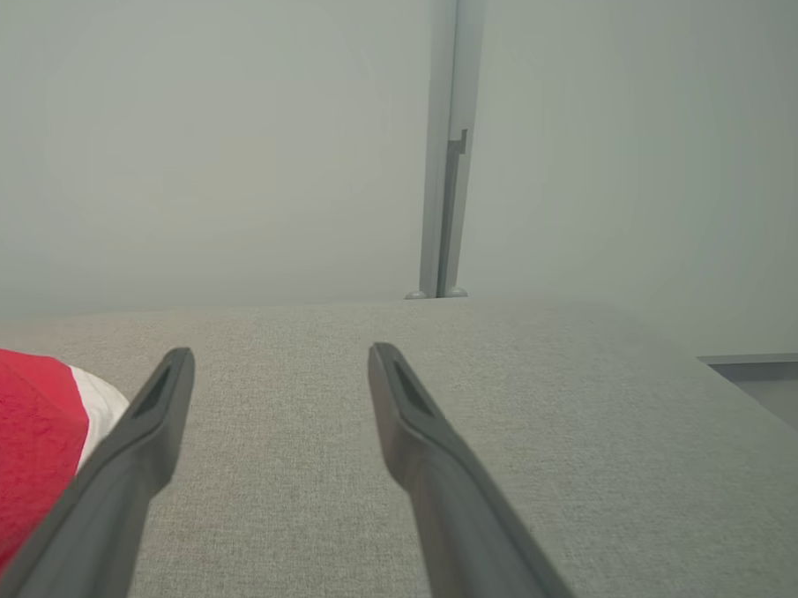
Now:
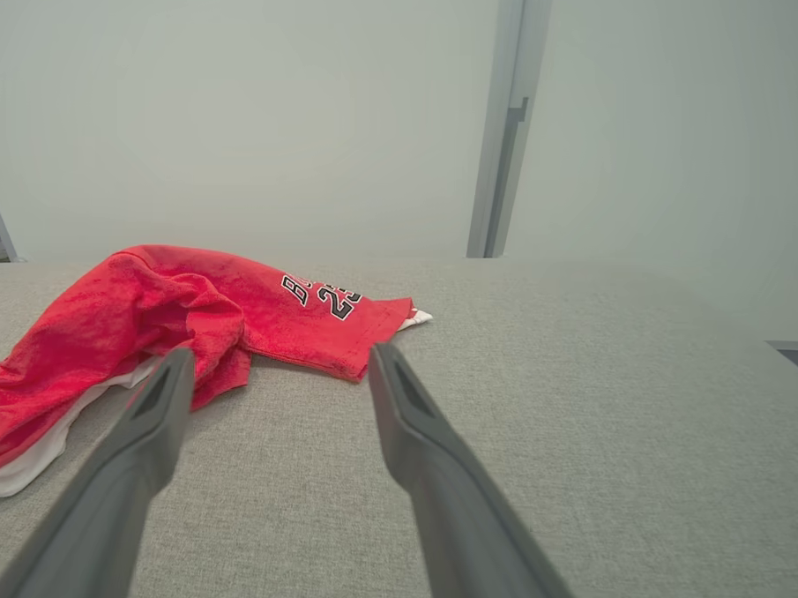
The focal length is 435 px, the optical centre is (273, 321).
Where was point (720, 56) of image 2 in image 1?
[653, 79]
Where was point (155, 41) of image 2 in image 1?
[82, 83]
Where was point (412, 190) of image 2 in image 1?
[359, 225]
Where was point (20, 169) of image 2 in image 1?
out of view
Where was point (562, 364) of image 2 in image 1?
[518, 430]
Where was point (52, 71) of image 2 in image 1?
out of view
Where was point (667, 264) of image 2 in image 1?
[618, 285]
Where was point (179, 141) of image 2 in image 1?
[115, 184]
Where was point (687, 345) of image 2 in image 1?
[650, 394]
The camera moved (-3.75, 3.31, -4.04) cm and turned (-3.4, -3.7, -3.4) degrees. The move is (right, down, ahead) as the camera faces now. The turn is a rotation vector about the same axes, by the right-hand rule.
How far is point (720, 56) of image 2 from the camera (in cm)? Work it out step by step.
Match in image 1: (653, 79)
Lens distortion: too large to triangulate
Depth: about 57.4 cm
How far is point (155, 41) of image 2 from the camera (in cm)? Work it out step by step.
Match in image 1: (82, 83)
Lens distortion: small
Without the rotation = (82, 83) rotated by (3.4, 3.7, 3.4) degrees = (124, 45)
Parallax in x = 124 - 155 = -31 px
Pixels from centre = 124 - 273 = -149 px
Depth = (focal length * move right - pixels from centre * move ahead) / parallax = (435 * (-3.75) - (-149) * (-4.04)) / (-31) = (-1631.25 - 601.96) / (-31) = -2233.21 / (-31) = 72.0 cm
